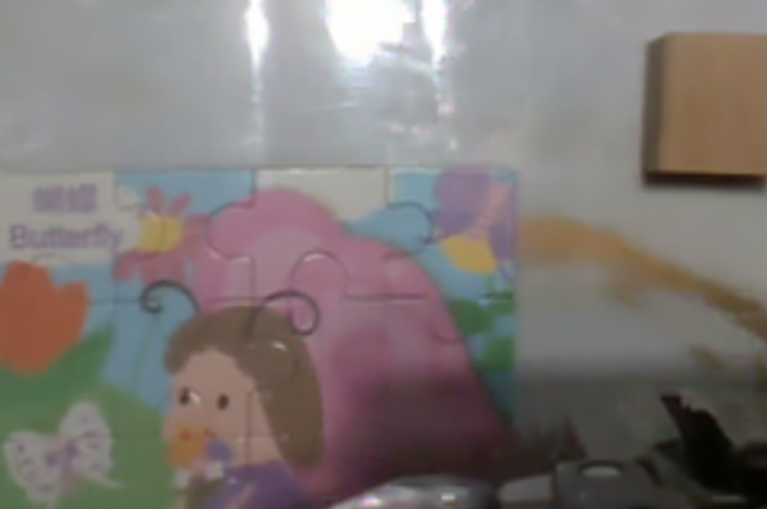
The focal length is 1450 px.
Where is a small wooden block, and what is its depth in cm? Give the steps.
Pixel: (723, 78)
Edge pixels: (723, 33), (723, 175)
Apparent size = 175 - 33 = 142 px
Real size: about 3.0 cm
Depth = focal length * real size / apparent size = 1450 * 3.0 / 142 = 30.6 cm
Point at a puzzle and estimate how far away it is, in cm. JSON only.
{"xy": [256, 320], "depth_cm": 33.3}
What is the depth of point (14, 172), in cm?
33.4
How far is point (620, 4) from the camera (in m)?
0.337
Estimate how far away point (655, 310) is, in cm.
33.6
